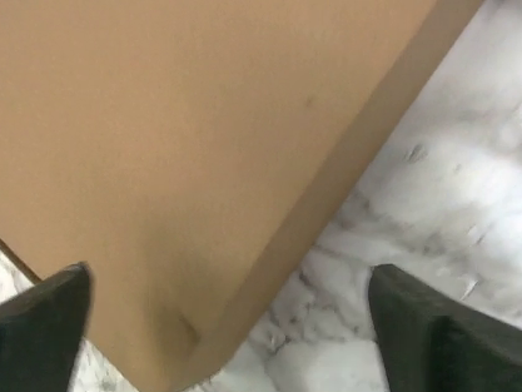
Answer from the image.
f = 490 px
Input: If I wanted my jaws lined up with the brown cardboard box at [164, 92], how far would I slide sideways, in mm? Leave out the unit. Positive means right.
Output: -24
Input: What's the remaining forward stroke to the brown cardboard box, in mm? Leave out the unit.
Output: 71
